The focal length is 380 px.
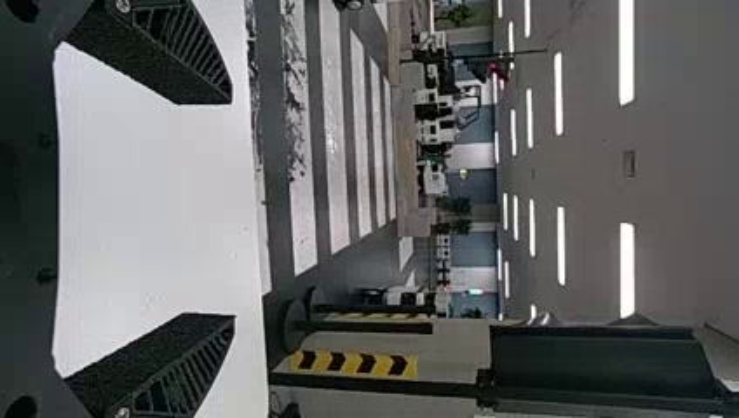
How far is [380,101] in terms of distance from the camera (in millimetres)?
5497

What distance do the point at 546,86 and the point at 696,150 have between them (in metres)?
4.469

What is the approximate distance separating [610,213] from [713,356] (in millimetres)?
2173

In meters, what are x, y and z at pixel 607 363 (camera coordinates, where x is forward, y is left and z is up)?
(1.353, -0.836, -0.562)

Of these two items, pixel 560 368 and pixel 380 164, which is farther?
pixel 380 164

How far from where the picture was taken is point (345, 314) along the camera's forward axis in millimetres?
2936

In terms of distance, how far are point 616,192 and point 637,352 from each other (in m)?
3.061

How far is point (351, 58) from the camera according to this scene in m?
3.939

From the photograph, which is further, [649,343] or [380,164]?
[380,164]

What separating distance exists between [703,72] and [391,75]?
429.5 centimetres

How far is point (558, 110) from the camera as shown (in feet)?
19.212

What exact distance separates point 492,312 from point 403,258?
5.490 metres

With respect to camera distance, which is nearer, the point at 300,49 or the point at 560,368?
the point at 560,368

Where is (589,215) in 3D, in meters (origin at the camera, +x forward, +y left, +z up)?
(4.675, -2.663, -0.095)

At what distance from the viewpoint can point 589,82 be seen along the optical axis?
14.997 ft

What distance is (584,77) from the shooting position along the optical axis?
474.9cm

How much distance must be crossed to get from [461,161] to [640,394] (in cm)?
1054.4

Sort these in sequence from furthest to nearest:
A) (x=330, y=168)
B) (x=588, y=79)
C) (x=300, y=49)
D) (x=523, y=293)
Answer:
(x=523, y=293), (x=588, y=79), (x=330, y=168), (x=300, y=49)

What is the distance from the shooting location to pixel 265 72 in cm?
217.2

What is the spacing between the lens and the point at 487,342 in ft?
8.087

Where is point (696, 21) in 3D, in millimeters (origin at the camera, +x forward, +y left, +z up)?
(2595, -2212, 1283)

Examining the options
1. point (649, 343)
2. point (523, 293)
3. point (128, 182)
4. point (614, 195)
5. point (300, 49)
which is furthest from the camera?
point (523, 293)

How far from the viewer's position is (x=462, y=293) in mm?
11560
